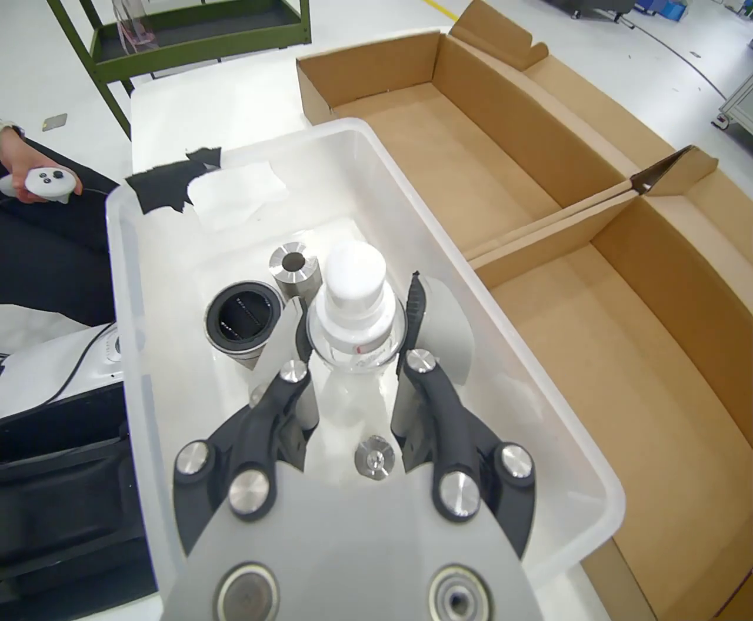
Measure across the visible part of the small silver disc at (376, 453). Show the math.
True size ≈ 2.5 cm
Edges: (366, 476), (383, 438)
Apparent size = √((383 - 366)² + (476 - 438)²) = 42 px
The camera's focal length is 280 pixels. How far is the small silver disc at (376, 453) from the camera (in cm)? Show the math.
Distance = focal length × true size / apparent size = 280 × 2.5 / 42 = 16.7 cm
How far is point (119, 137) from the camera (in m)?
1.263
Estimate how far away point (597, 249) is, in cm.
28.3
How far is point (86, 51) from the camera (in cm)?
66.9
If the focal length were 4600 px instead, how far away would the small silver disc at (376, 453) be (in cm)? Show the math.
Distance = focal length × true size / apparent size = 4600 × 2.5 / 42 = 273.8 cm
